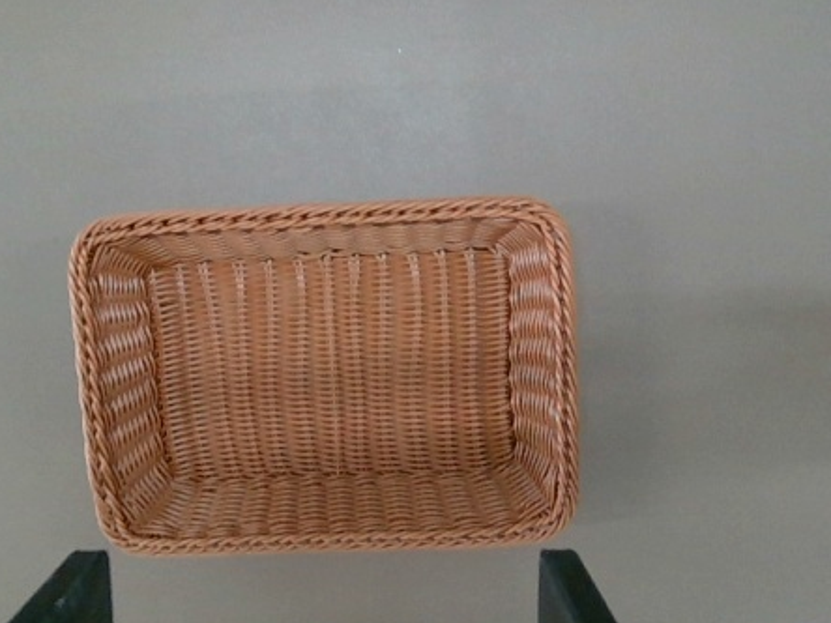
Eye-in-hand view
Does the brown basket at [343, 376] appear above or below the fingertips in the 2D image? Above.
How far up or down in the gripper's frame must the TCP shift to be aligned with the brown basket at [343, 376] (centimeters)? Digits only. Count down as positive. 3.7
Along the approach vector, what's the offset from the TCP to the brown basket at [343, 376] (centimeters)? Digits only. 39.0
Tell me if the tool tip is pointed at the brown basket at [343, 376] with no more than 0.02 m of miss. No.
